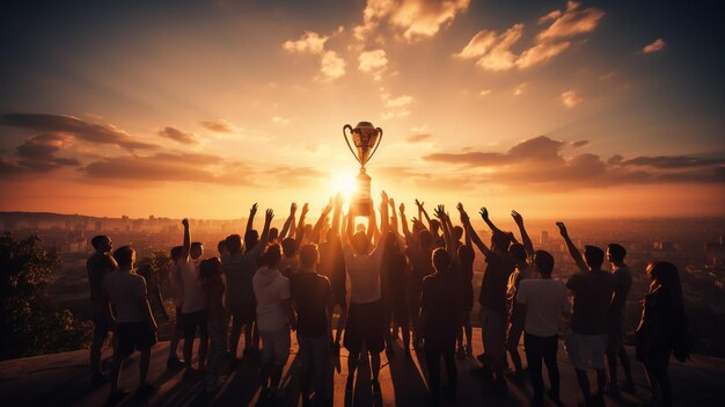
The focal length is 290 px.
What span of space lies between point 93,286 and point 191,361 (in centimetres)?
235

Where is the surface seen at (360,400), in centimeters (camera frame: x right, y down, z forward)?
(-3, 327, 481)

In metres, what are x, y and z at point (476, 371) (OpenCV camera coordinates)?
(2.20, 3.24, 5.57)

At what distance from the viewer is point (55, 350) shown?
61.6 ft

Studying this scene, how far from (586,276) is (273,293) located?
15.7ft

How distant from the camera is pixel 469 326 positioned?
6438 mm

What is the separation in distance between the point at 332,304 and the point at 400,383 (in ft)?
6.99

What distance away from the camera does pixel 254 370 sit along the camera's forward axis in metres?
5.77

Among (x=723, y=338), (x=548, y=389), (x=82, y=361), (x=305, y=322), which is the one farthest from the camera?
(x=723, y=338)

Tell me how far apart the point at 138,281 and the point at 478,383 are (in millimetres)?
6149

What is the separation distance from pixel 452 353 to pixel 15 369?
29.5 ft

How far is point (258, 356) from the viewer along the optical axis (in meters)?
6.27

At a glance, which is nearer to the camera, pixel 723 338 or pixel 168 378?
pixel 168 378

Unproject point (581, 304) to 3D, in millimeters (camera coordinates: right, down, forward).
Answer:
(3327, 1527, 4383)

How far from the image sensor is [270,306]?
14.7 ft

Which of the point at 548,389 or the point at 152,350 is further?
the point at 152,350

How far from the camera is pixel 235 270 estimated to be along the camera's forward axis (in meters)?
5.47

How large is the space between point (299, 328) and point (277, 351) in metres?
0.63

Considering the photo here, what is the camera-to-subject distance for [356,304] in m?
4.73

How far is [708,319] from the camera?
39031 millimetres

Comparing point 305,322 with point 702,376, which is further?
point 702,376

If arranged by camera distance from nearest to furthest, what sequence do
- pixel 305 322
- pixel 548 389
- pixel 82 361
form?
pixel 305 322, pixel 548 389, pixel 82 361

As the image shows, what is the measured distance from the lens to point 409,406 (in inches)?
183
